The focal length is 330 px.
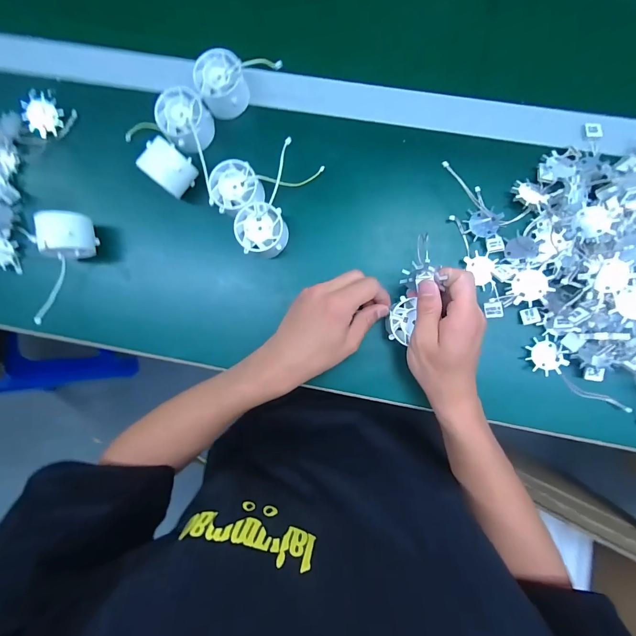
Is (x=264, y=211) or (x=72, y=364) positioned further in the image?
(x=72, y=364)

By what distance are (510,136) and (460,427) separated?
1.014 ft

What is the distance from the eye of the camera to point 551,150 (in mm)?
346

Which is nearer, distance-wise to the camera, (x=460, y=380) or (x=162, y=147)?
(x=460, y=380)

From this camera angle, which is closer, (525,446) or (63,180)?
(63,180)

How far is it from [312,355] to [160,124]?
0.285 meters

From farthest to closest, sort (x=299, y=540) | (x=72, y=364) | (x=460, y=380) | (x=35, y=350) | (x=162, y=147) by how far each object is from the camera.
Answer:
(x=72, y=364)
(x=35, y=350)
(x=162, y=147)
(x=460, y=380)
(x=299, y=540)

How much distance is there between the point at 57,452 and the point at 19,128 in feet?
3.691

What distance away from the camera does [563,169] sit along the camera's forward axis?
1.103 feet

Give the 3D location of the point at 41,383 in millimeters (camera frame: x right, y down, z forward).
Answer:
(-819, 195, 988)

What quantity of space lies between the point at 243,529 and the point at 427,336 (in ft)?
0.689

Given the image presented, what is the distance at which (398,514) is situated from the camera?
0.912ft

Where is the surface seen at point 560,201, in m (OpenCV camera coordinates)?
(0.242, -0.116, 0.333)

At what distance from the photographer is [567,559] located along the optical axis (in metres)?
0.809

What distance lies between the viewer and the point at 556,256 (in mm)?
328

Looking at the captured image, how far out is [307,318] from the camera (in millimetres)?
300

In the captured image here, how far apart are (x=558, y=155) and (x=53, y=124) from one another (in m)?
0.553

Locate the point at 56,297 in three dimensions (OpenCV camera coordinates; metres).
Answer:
(-0.289, -0.022, 0.368)

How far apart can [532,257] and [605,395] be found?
0.527ft

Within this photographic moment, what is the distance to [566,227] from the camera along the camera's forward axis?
32.0cm

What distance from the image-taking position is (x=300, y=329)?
305 millimetres

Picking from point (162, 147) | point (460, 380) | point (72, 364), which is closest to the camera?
point (460, 380)

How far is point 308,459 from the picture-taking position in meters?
0.341
